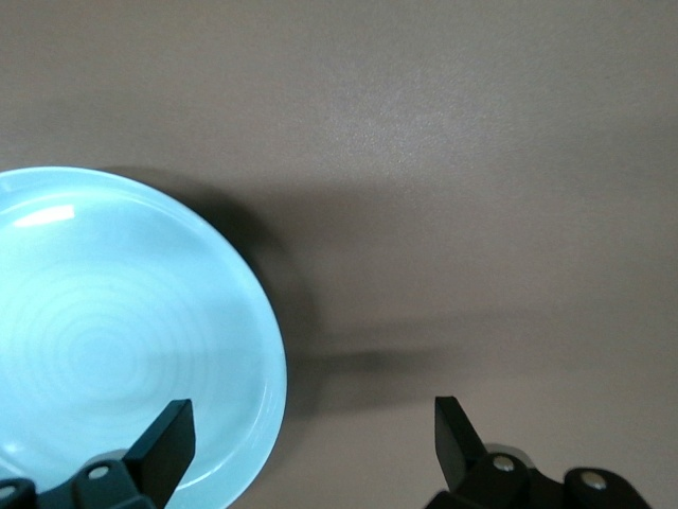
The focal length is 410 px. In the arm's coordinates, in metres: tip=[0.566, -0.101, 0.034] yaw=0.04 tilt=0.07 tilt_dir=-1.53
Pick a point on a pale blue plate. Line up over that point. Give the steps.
Pale blue plate: pixel (132, 312)
Going straight down, the gripper lands at: (318, 363)
Offset right in the picture ≈ -0.087 m
Offset up in the picture ≈ 0.028 m
Picture right, in the arm's axes = (cos(yaw), sin(yaw)) = (cos(0.04), sin(0.04)) = (0.999, 0.040)
Picture up, in the arm's axes = (-sin(yaw), cos(yaw)) = (-0.040, 0.999)
Move = offset right × picture right + offset up × picture up = -0.087 × (0.999, 0.040) + 0.028 × (-0.040, 0.999) = (-0.088, 0.024) m
Goal = tip + move = (0.566, -0.101) + (-0.088, 0.024) = (0.478, -0.077) m
Distance to move = √((-0.088)² + 0.024²) = 0.091 m
Already lined up (within 0.02 m)? 0.091 ≥ 0.02, so no
